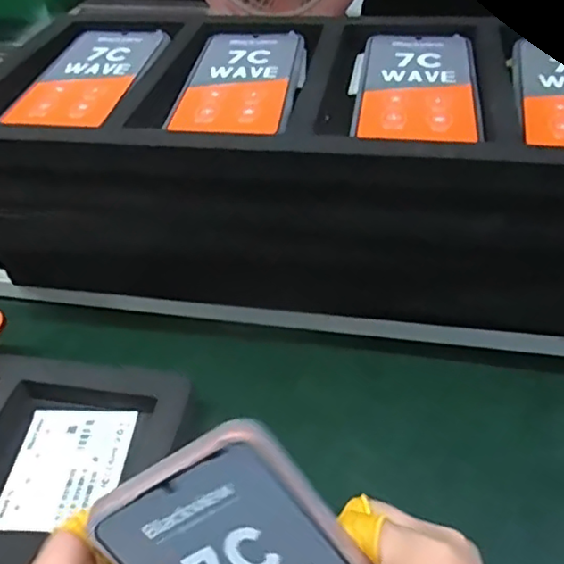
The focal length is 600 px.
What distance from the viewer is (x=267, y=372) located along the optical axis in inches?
16.73

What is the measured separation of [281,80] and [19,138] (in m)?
0.177

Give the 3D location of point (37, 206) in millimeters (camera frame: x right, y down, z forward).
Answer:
(-164, -50, 397)

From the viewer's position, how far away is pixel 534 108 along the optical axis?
1.210 ft

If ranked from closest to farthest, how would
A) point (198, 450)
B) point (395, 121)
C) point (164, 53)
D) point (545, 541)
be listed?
point (198, 450)
point (545, 541)
point (395, 121)
point (164, 53)

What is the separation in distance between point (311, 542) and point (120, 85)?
1.104 ft

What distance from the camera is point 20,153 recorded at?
14.43 inches

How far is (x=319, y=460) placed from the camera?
15.57 inches

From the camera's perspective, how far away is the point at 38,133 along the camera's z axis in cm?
36.1

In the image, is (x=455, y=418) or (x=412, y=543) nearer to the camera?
(x=412, y=543)

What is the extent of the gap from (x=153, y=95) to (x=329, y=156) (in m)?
0.147

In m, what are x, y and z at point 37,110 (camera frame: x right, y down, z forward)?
(-0.167, -0.118, 0.408)

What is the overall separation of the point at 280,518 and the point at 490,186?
20.7 centimetres

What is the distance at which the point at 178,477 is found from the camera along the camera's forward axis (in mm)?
214

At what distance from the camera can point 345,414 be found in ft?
1.325

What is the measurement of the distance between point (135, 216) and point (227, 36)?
7.31 inches

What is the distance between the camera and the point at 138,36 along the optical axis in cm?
49.0

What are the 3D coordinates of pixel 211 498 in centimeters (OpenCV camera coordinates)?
(-2.5, 7.8, 21.6)

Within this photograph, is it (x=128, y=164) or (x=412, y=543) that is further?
(x=128, y=164)

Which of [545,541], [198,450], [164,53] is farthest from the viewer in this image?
[164,53]

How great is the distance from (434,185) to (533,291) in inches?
4.06

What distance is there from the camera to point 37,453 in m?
0.389
